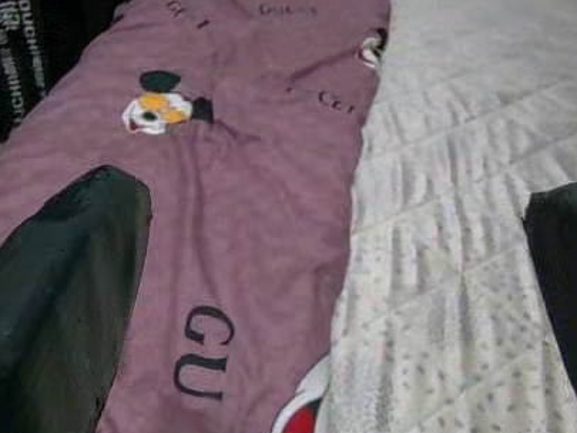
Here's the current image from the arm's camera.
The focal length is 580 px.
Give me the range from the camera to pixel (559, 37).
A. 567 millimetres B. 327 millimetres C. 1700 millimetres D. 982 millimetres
D. 982 millimetres

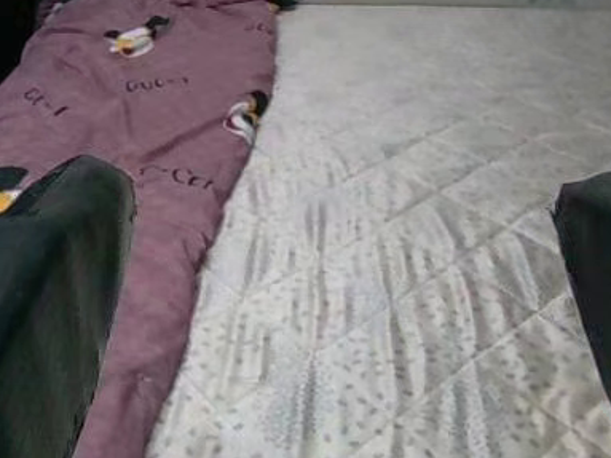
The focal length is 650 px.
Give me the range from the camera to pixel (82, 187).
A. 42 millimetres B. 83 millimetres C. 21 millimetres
B. 83 millimetres

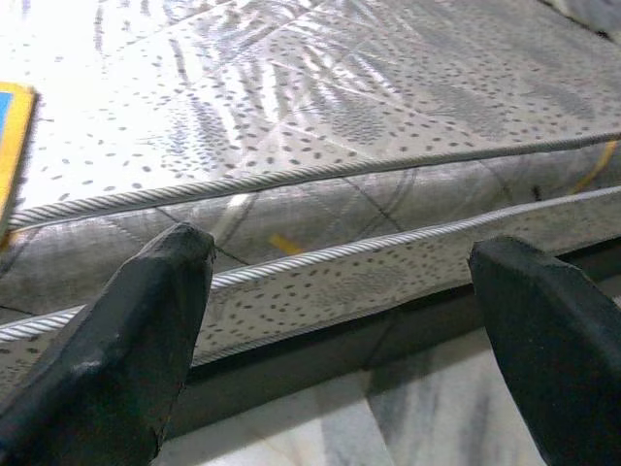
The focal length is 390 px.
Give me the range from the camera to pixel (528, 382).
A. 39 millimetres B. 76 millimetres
B. 76 millimetres

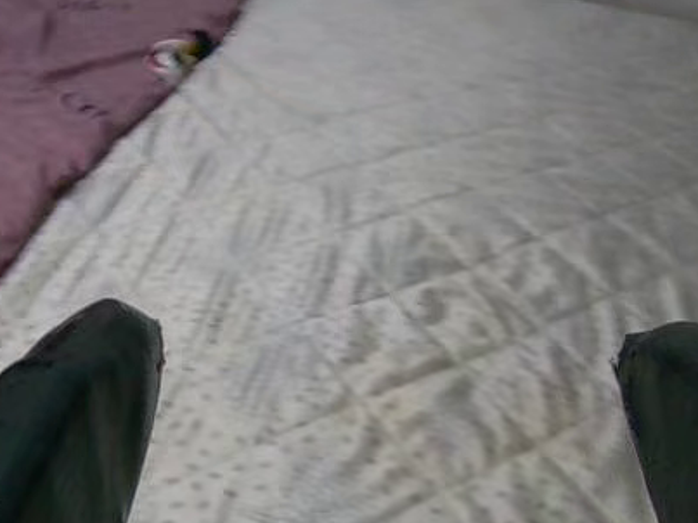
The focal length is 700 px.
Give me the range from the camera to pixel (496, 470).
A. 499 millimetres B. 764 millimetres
A. 499 millimetres

